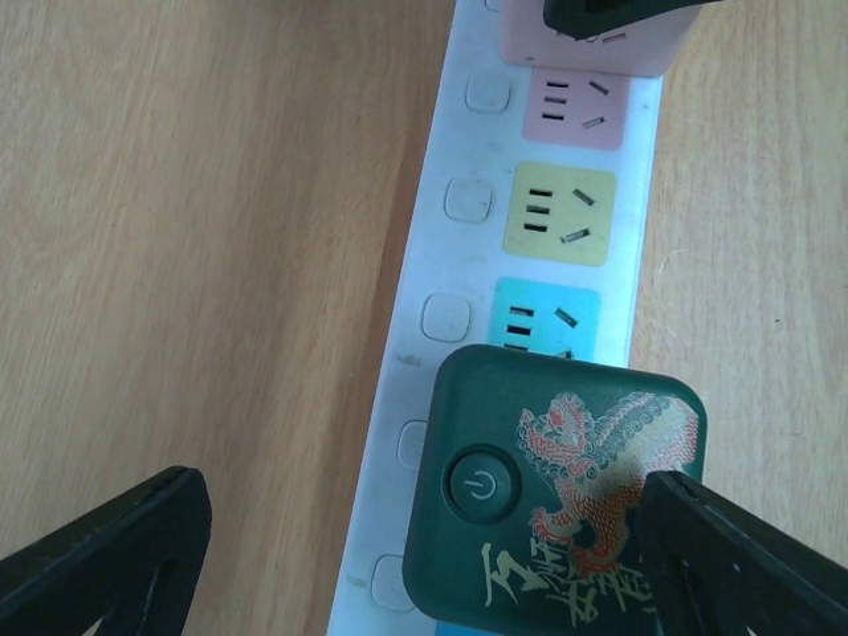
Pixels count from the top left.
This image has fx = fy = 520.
| the yellow socket at [559, 212] vs the green plug at [557, 504] nearest fingers | green plug |
| tool tip to the cyan socket at [543, 318] (cm) | 8.8 |
| sideways alignment to the small white button at [468, 199] (cm; count left as positive) | -1.4 |
| the pink socket at [577, 109] sideways distance from gripper (cm; use signs: + is left) | -5.2 |
| the white power strip at [424, 239] separation from fingertips (cm) | 10.1 |
| TCP approach offset of the small white button at [468, 199] (cm) | 10.6 |
| remaining end effector advance to the pink socket at [577, 109] (cm) | 12.3 |
